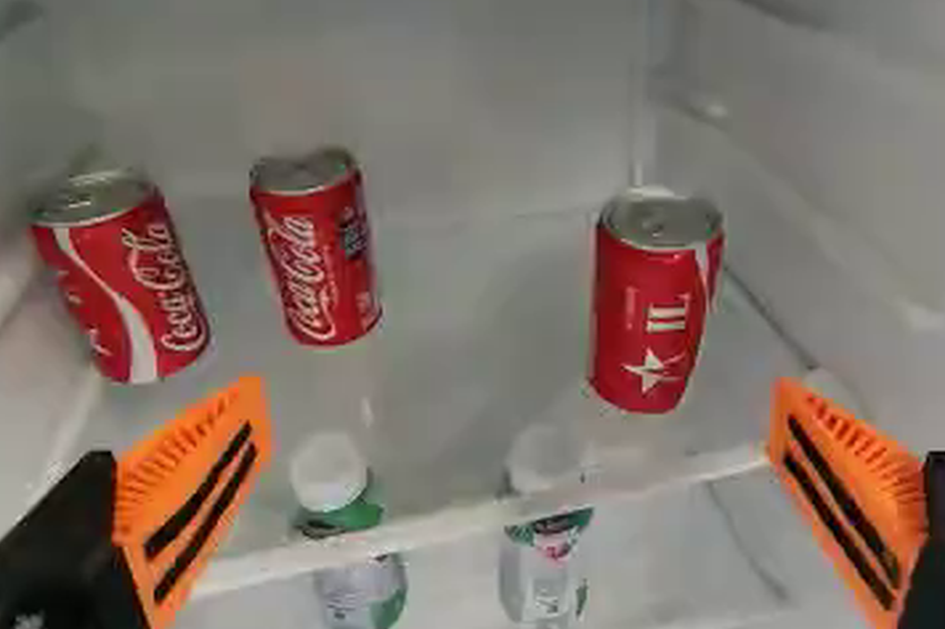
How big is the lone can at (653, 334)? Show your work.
Physical size ≈ 11.1 cm
Edge pixels: (650, 413), (660, 190)
Size in the image = √((660 - 650)² + (413 - 190)²) = 223 px
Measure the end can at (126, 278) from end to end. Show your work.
Physical size ≈ 11.1 cm
Edge pixels: (77, 178), (174, 373)
Size in the image = √((174 - 77)² + (373 - 178)²) = 218 px
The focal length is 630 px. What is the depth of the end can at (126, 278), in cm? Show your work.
Distance = focal length × physical size / size in the image = 630 × 11.1 / 218 = 32.1 cm
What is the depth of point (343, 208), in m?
0.33
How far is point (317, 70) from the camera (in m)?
0.43
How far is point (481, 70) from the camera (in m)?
0.45
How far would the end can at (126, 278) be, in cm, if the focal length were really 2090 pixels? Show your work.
Distance = focal length × physical size / size in the image = 2090 × 11.1 / 218 = 106.4 cm
